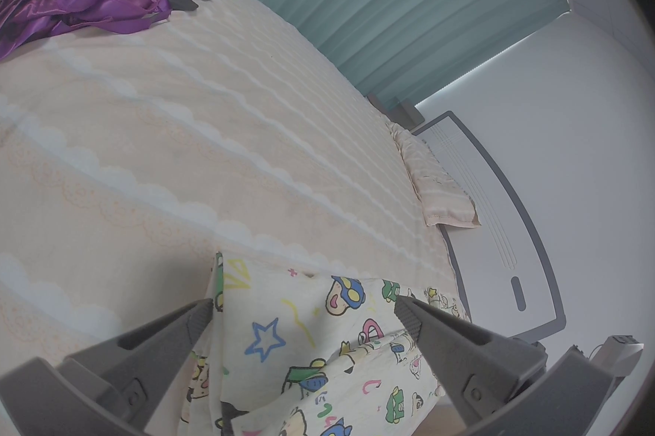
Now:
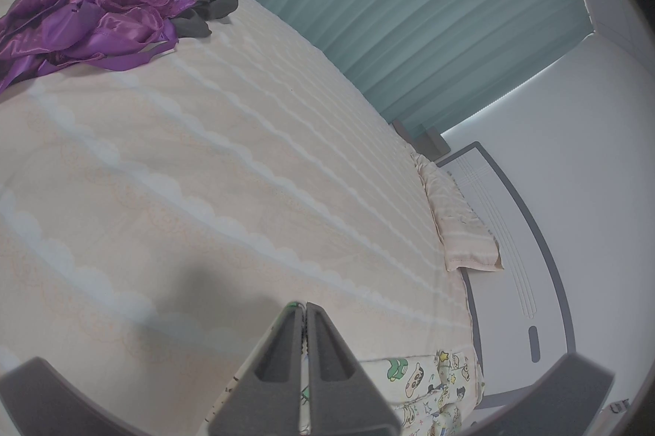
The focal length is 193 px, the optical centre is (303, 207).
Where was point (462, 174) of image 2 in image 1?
[436, 141]
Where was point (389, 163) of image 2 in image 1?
[365, 126]
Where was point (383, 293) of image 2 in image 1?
[369, 224]
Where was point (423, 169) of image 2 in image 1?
[398, 136]
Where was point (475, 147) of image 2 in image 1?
[448, 116]
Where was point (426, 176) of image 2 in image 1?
[401, 142]
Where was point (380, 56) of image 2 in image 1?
[352, 31]
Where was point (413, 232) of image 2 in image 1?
[391, 185]
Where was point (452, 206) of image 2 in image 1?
[428, 168]
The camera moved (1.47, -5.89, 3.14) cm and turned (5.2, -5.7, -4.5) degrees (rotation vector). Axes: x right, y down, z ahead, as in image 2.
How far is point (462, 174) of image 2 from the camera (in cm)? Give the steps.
Same point in image 1: (436, 141)
Lens distortion: too large to triangulate
Estimated depth: about 103.8 cm
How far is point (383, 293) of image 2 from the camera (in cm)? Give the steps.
Same point in image 1: (369, 224)
Lens distortion: too large to triangulate
Estimated depth: about 24.1 cm
